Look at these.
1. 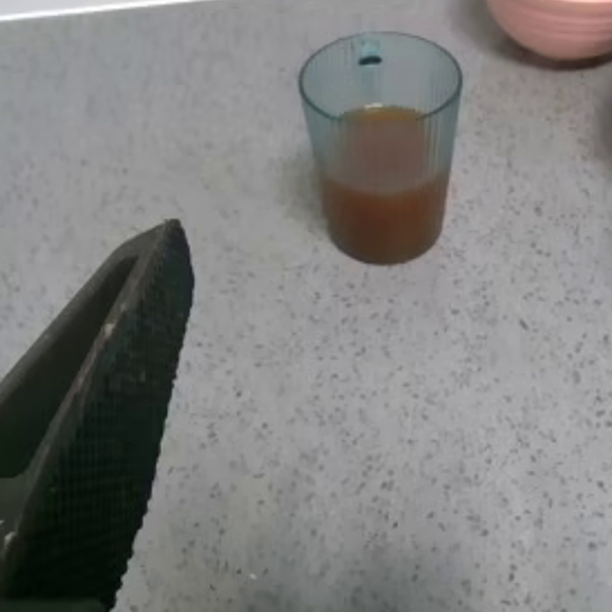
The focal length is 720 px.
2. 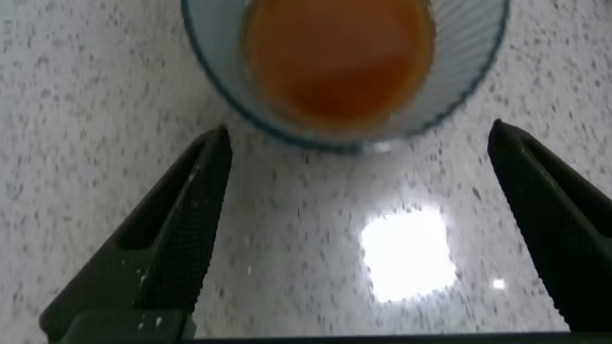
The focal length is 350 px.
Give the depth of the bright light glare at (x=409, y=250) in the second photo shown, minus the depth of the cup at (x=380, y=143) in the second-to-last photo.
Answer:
-15.6 centimeters.
